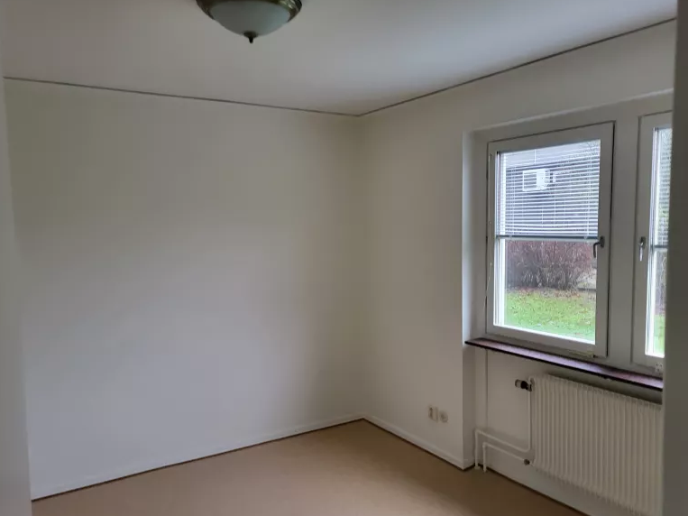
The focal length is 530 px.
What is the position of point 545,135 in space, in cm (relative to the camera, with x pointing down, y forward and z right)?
(-69, 303, 113)

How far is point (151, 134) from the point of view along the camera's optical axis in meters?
3.44

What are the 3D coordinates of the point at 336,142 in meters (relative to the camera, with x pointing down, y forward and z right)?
(-0.90, 4.16, -0.06)

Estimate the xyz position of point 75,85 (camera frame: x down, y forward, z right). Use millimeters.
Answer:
(-1023, 3177, -1593)

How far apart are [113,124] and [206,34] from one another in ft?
4.28

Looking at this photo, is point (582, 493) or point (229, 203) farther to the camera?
point (229, 203)

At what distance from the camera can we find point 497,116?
315 centimetres

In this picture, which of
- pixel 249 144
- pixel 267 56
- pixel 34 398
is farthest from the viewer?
pixel 249 144

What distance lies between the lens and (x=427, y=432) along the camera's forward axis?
381 cm

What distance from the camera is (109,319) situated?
337 cm

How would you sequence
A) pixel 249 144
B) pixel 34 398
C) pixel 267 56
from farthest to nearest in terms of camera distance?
pixel 249 144 → pixel 34 398 → pixel 267 56

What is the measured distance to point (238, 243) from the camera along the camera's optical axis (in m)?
3.78

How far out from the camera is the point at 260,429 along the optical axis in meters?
3.95

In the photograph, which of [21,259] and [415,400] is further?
[415,400]

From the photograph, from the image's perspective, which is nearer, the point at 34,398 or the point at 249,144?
the point at 34,398

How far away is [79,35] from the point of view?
91.5 inches

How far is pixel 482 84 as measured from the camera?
3.21m

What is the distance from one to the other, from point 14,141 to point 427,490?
3.17 m

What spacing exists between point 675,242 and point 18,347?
1.46 metres

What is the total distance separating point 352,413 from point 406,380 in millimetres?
674

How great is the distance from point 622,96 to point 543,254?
37.3 inches

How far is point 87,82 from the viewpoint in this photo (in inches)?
123

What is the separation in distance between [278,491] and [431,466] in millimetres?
1032
